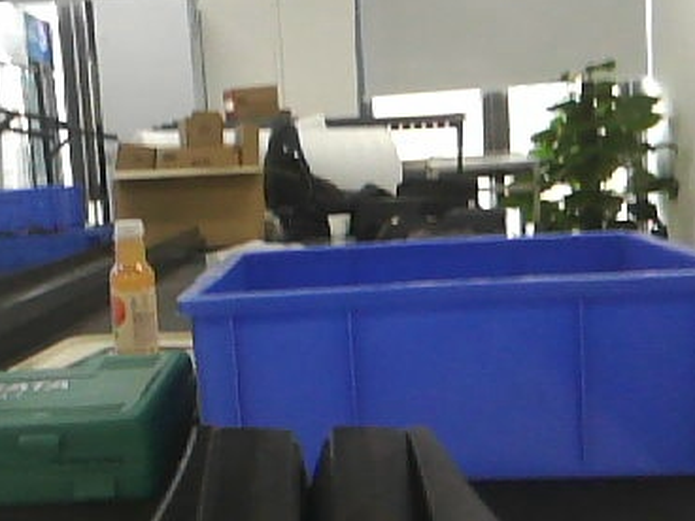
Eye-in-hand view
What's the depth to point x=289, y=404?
Maybe 79.6 cm.
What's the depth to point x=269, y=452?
Maybe 11.2 cm.
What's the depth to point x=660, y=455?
Maybe 79.2 cm.
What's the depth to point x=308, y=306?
Maybe 77.4 cm.
